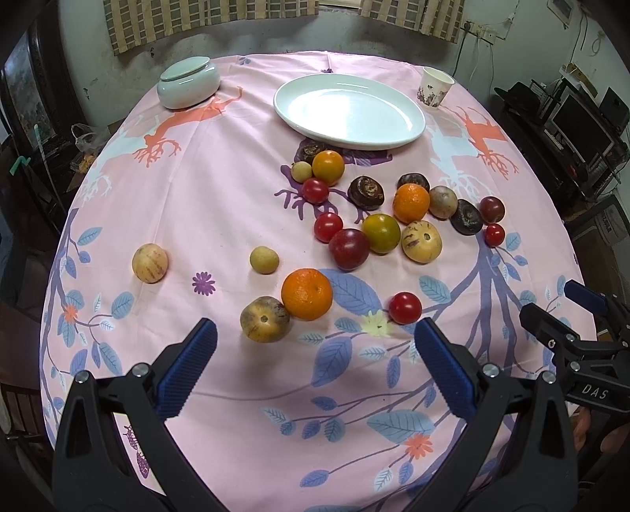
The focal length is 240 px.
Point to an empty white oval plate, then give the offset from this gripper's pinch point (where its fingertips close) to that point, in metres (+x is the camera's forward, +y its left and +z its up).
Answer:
(349, 111), offset (0.246, -0.060, 0.281)

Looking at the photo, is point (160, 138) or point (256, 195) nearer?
point (256, 195)

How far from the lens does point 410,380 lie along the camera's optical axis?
19.0 centimetres

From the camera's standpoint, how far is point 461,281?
0.247 m

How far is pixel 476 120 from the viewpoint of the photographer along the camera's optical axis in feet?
1.337

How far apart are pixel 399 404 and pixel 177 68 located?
63.4 cm

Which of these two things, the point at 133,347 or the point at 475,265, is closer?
the point at 133,347

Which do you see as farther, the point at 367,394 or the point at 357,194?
the point at 357,194

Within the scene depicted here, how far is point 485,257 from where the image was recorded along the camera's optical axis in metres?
0.264

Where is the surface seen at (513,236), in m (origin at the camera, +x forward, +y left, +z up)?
(0.280, -0.303, 0.021)

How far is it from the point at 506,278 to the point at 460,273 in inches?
3.41

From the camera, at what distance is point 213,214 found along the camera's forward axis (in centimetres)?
26.7

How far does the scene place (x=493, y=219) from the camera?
0.898 ft

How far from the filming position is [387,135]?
13.71 inches

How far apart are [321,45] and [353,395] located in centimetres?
123.7

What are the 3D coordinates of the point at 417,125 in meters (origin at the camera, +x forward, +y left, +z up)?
(0.344, -0.172, 0.211)

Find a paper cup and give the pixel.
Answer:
(436,87)

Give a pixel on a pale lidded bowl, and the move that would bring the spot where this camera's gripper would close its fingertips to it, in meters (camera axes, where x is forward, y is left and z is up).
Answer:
(189, 82), offset (0.205, 0.242, 0.360)

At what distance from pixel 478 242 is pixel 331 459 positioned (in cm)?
30.9

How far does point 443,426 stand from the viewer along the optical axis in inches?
6.56
